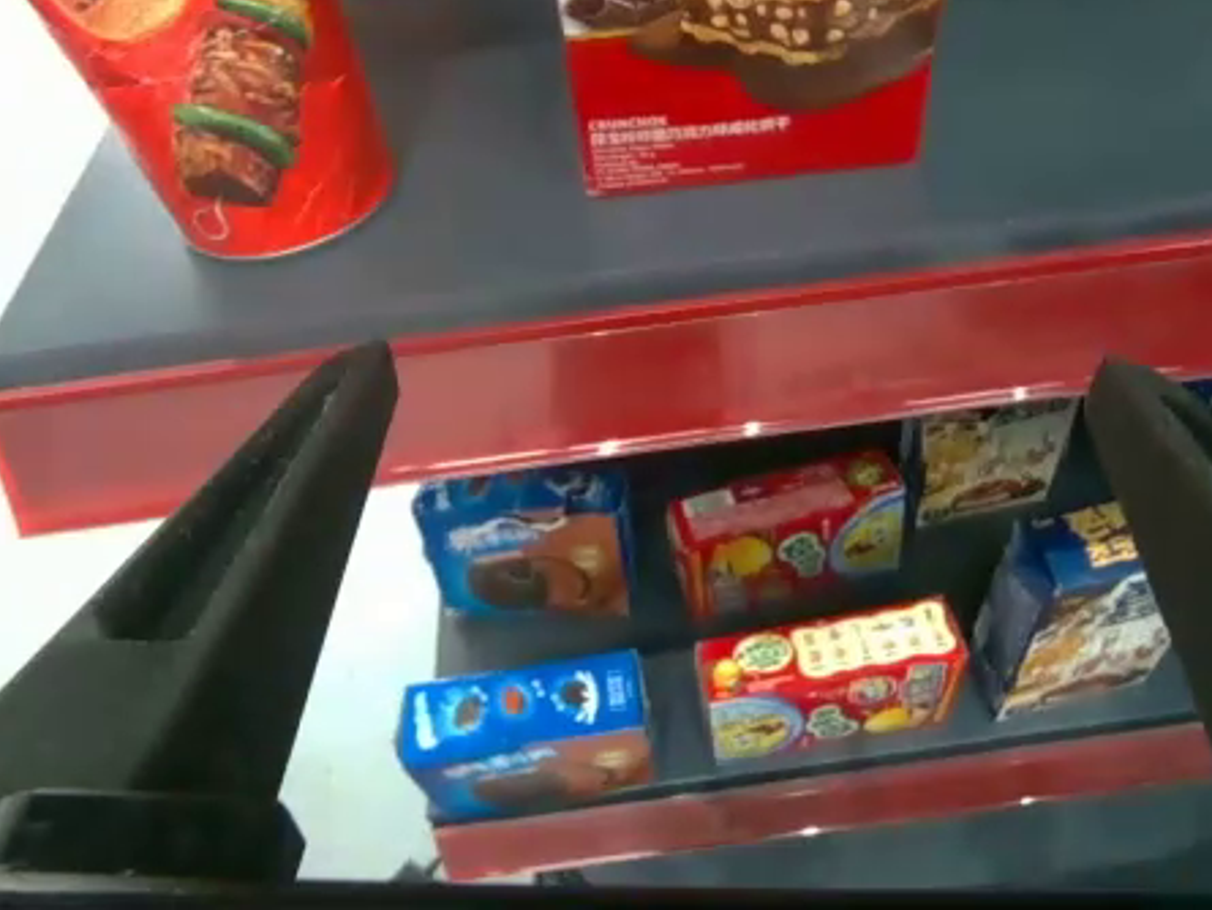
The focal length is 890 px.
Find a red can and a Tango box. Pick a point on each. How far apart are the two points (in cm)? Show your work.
Red can: at (194, 14), depth ≈ 20.9 cm
Tango box: at (753, 34), depth ≈ 22.5 cm
Offset in the image plane ≈ 13.4 cm
Depth offset = 22.5 - 20.9 = 1.6 cm
Straight-line distance = √(offset in the image plane² + depth offset²) = √(13.4² + 1.6²) = 13.5 cm
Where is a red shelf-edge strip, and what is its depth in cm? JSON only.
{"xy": [690, 374], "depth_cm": 23.9}
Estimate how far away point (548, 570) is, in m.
0.585
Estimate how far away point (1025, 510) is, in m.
0.633
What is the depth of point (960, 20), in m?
0.312
